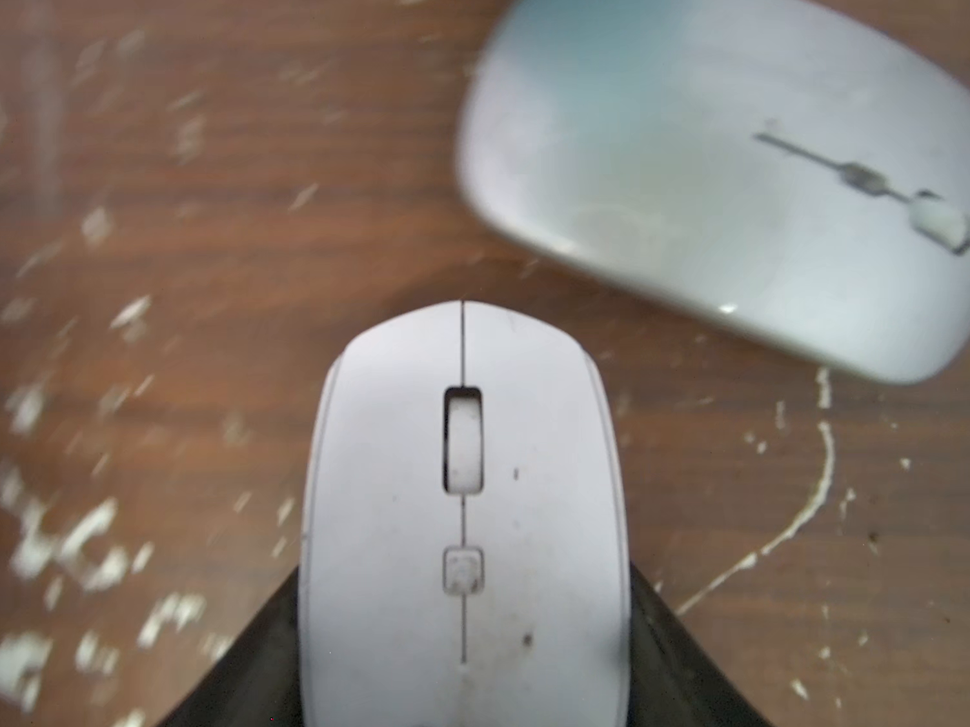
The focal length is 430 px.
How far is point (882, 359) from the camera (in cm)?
7.7
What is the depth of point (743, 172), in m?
0.078
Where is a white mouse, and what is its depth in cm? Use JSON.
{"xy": [464, 587], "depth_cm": 6.8}
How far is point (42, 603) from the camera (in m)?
0.098
